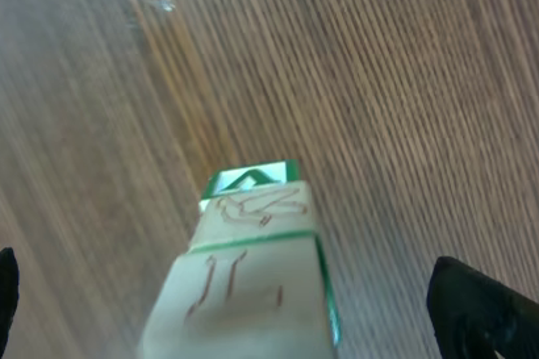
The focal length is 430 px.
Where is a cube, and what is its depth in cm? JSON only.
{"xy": [241, 307], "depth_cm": 7.4}
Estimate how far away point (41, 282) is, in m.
0.171
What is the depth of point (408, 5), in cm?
13.4
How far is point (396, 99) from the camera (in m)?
0.140
